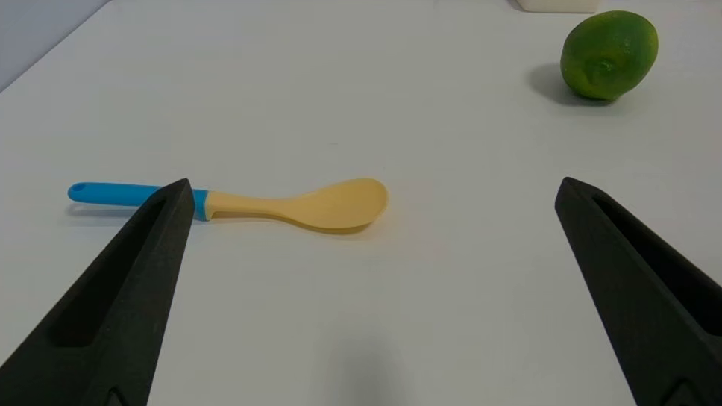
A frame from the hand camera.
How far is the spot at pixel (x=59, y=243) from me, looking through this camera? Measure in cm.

Approximately 25.6cm.

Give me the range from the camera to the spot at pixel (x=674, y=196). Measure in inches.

I'd say 11.9in.

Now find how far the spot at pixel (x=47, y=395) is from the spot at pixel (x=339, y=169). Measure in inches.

About 10.2in apart.

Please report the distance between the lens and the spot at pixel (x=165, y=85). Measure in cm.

40.5cm or so.

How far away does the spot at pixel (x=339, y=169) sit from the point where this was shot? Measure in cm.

About 31.6cm.

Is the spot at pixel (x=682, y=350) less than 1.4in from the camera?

No.

